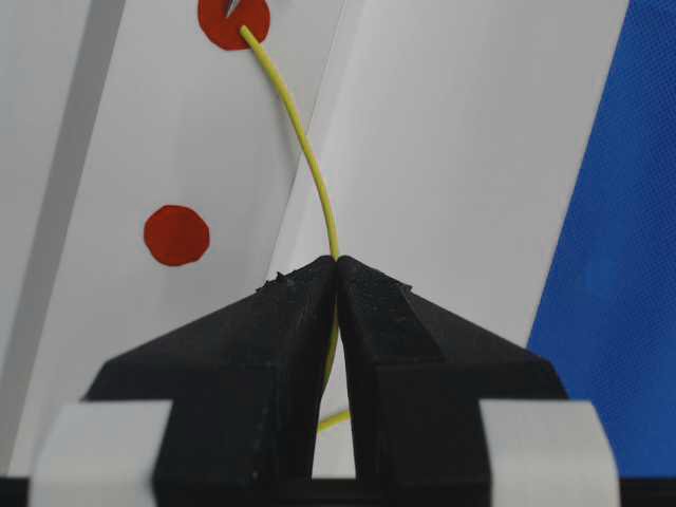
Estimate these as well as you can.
Which lies at a shorter distance from the camera: the board at x=465, y=138 or the surface at x=288, y=173? Tell me briefly.
Answer:
I'd say the surface at x=288, y=173.
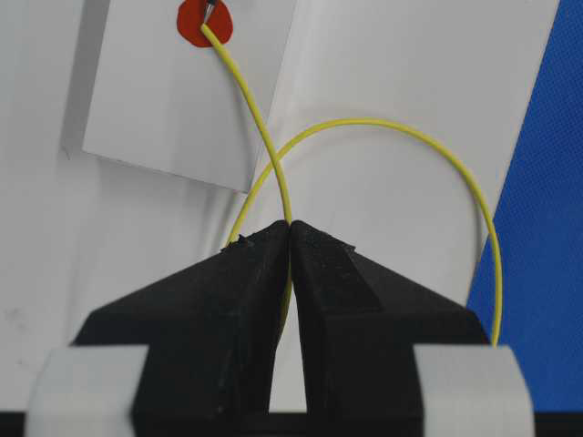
Which lies at a shorter distance from the camera: the surface at x=545, y=39 or the surface at x=178, y=360? Tell me briefly.
Answer:
I'd say the surface at x=178, y=360.
